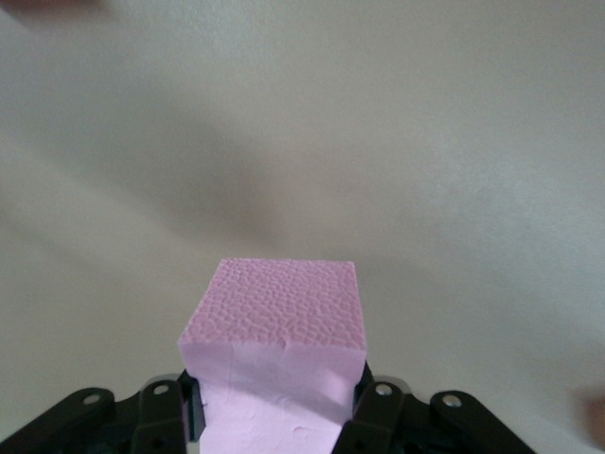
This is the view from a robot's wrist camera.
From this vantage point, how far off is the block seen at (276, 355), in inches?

Roughly 4.7in.

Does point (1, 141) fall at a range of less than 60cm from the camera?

yes

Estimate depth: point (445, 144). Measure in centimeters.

Its depth is about 25.4cm.

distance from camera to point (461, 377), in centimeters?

32.2cm, roughly.

